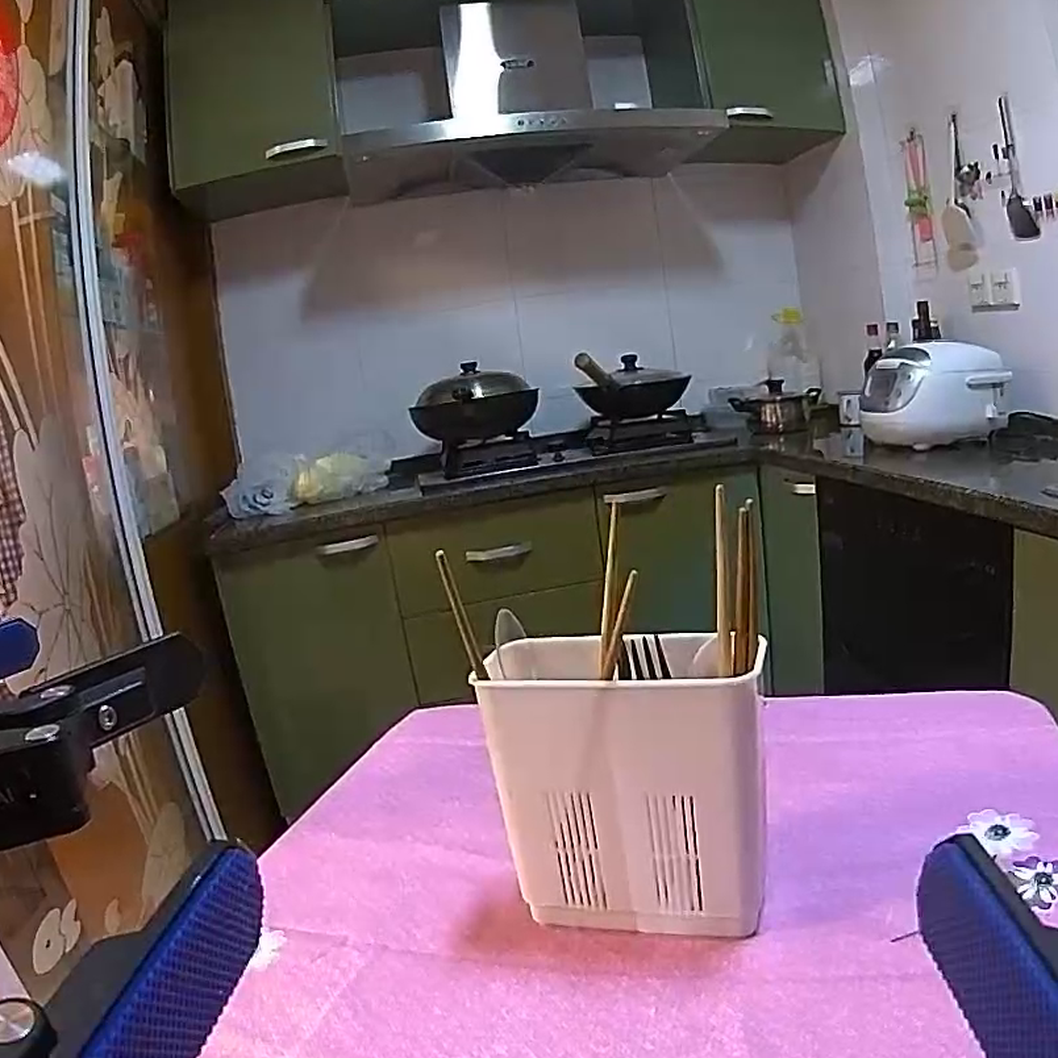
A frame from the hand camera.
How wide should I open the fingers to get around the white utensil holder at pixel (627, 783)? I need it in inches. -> 5.4in.
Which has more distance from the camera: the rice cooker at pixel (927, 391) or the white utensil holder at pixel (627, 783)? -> The rice cooker.
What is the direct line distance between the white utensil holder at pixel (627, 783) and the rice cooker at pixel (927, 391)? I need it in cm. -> 133.8cm.
